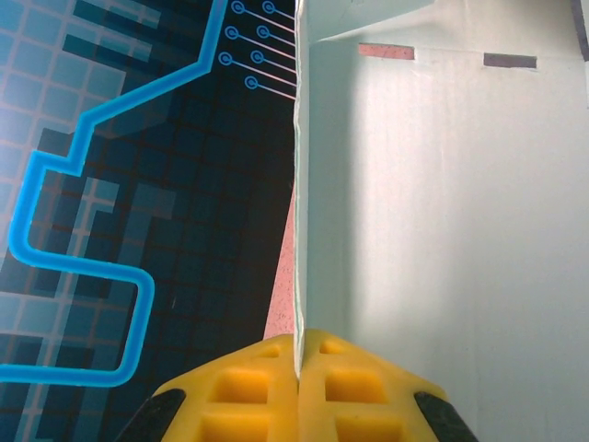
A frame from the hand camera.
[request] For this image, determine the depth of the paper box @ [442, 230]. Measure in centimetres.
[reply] approx. 12.2 centimetres
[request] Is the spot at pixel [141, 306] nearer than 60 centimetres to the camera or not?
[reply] yes
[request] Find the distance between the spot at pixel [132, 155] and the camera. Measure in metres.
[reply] approx. 0.411 metres
